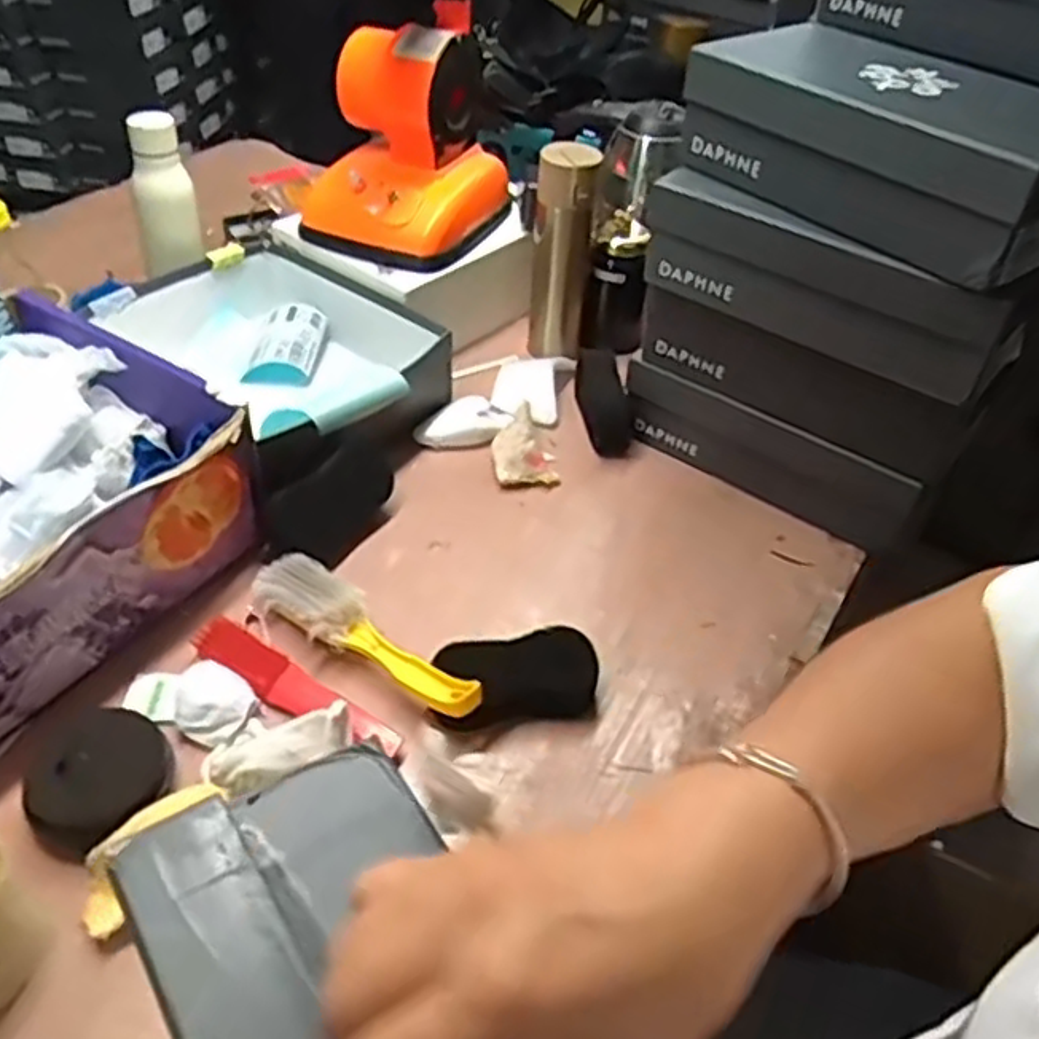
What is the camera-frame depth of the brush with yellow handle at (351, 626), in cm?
72.9
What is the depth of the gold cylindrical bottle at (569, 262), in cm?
103.2
